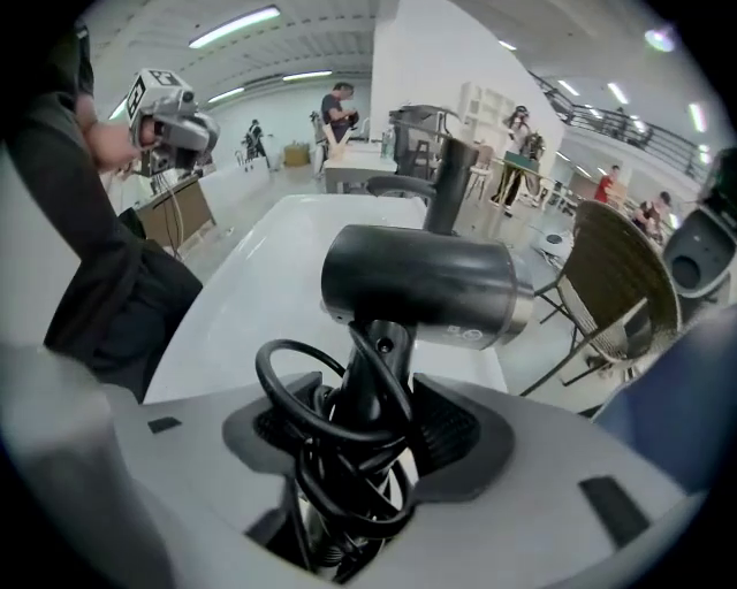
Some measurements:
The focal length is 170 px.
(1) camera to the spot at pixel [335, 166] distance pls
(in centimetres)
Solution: 83.5 cm
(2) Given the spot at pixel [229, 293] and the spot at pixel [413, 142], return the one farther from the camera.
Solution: the spot at pixel [413, 142]
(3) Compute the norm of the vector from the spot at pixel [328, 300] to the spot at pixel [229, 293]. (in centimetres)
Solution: 21.4 cm
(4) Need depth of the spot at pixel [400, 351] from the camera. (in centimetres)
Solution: 10.2 cm
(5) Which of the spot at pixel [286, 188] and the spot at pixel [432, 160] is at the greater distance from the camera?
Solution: the spot at pixel [286, 188]
